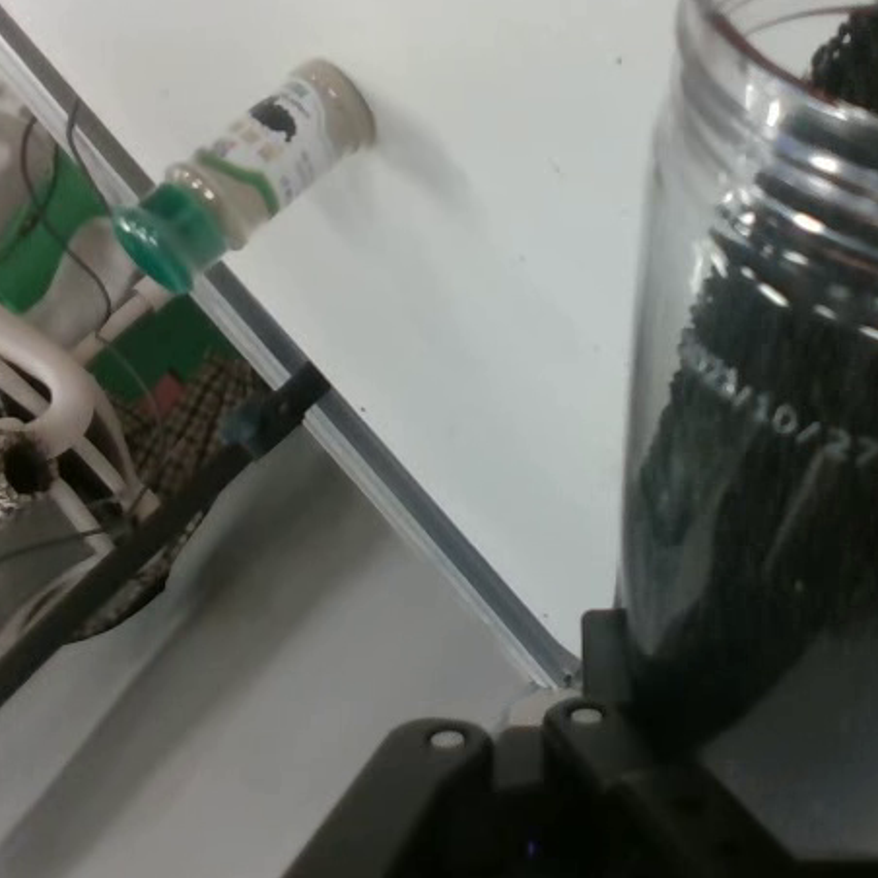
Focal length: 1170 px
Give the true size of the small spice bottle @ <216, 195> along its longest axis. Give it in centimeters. 10.8
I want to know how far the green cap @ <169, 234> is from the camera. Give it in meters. 0.419
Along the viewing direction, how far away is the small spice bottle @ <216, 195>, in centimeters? 42.8
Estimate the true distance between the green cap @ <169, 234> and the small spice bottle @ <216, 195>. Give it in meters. 0.023
